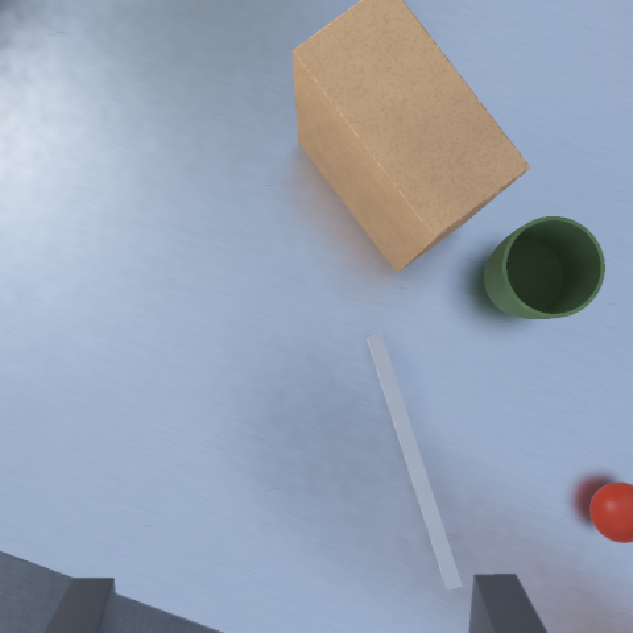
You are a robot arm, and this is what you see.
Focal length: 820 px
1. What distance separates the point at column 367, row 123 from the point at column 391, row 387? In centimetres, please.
Roughly 21.3cm.
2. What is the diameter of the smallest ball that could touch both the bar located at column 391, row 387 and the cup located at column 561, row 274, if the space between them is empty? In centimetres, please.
Roughly 7.8cm.
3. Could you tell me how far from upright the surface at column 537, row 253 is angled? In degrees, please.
Roughly 90°.
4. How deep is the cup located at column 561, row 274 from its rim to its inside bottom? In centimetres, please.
Roughly 6.6cm.
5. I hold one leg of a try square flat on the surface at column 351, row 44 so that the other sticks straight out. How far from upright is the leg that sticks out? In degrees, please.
Roughly 0°.
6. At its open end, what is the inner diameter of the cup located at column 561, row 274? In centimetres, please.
Roughly 5.8cm.
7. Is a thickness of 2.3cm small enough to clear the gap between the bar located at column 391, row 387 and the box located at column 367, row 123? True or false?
True.
